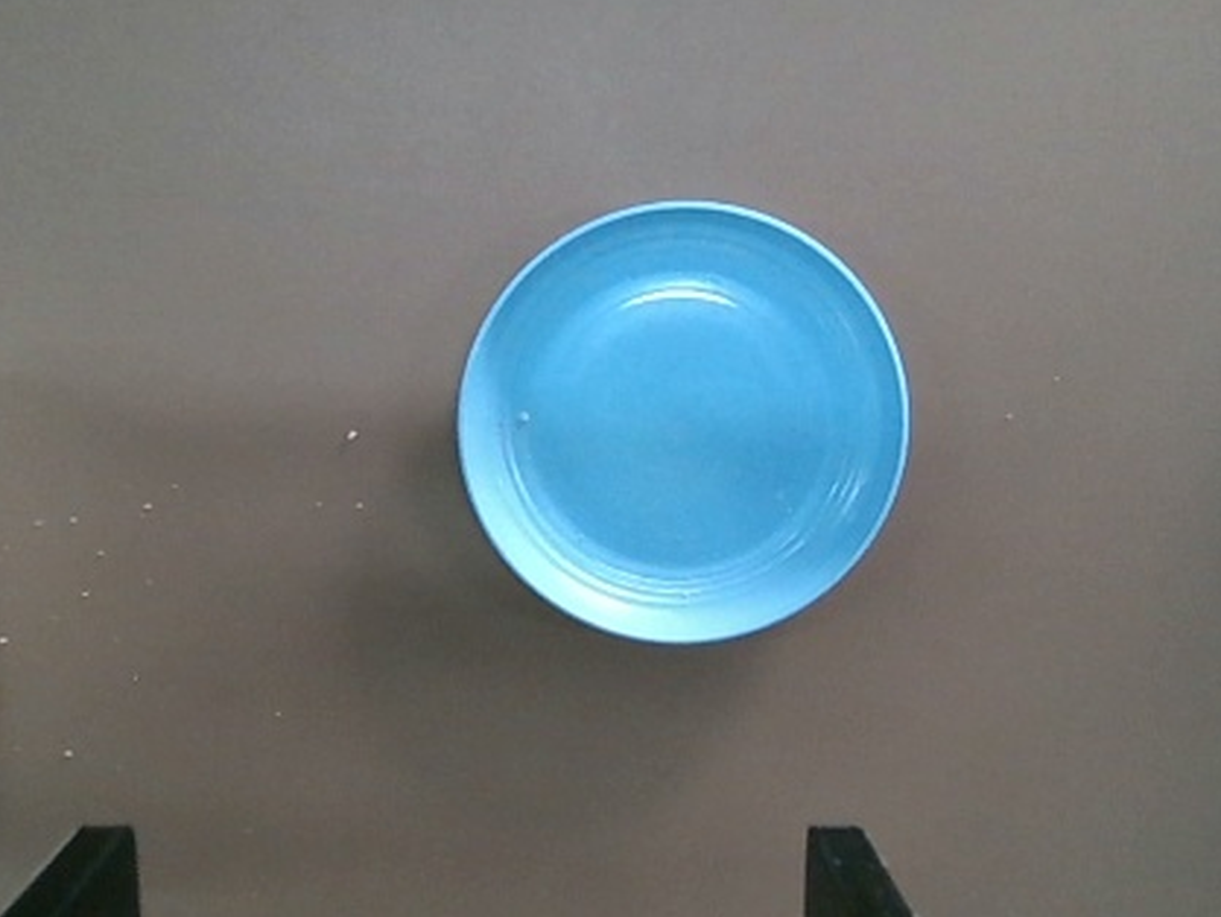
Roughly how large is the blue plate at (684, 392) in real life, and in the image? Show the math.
Physical size ≈ 19.7 cm
Edge pixels: (460, 421), (906, 421)
Size in pixels = 906 - 460 = 446 px
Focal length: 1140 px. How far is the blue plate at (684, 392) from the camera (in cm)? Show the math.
Depth = focal length * physical size / size in pixels = 1140 * 19.7 / 446 = 50.4 cm
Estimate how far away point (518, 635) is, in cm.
54.1
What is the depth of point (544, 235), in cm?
51.0
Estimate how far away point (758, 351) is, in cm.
51.0
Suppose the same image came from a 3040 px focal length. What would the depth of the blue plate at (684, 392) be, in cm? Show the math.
Depth = focal length * physical size / size in pixels = 3040 * 19.7 / 446 = 134.3 cm
